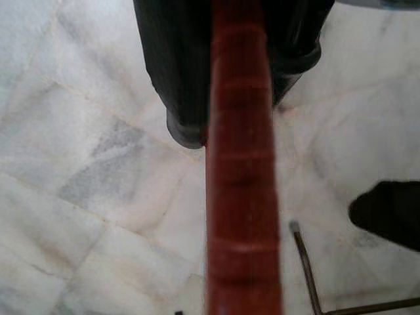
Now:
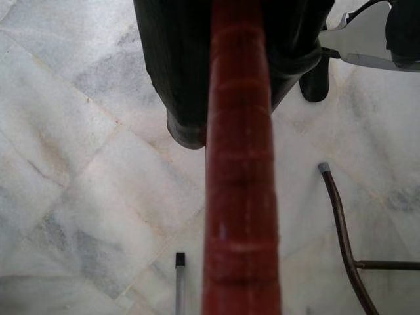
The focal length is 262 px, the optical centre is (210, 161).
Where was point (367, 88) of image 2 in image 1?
[327, 152]
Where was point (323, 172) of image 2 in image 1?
[294, 233]
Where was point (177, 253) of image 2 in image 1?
[175, 312]
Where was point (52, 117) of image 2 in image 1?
[46, 226]
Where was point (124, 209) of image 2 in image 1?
[124, 287]
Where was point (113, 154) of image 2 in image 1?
[105, 247]
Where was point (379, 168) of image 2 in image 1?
[345, 217]
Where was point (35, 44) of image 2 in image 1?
[16, 168]
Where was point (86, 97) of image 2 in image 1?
[73, 205]
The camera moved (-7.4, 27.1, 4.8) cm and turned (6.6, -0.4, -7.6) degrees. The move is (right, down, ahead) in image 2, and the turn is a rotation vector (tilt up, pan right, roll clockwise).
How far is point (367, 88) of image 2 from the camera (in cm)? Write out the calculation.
Same point in image 1: (327, 152)
Lens distortion: small
Corrected for the turn = (327, 152) rotated by (-6.6, 0.4, 7.6) degrees = (328, 198)
Shift in y = 198 − 88 = 110 px
Pixels from centre = 198 − 161 = 37 px
Depth = (focal length × move down − pixels from centre × move ahead) / shift = (262 × 27.1 − 37 × 4.8) / 110 = (7100.2 − 177.6) / 110 = 6922.6 / 110 = 62.9 cm
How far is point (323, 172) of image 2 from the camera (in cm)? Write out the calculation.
Same point in image 1: (294, 233)
Lens distortion: small
Corrected for the turn = (294, 233) rotated by (-6.6, 0.4, 7.6) degrees = (287, 278)
Shift in y = 278 − 172 = 106 px
Pixels from centre = 278 − 161 = 117 px
Depth = (focal length × move down − pixels from centre × move ahead) / shift = (262 × 27.1 − 117 × 4.8) / 106 = (7100.2 − 561.6) / 106 = 6538.6 / 106 = 61.7 cm
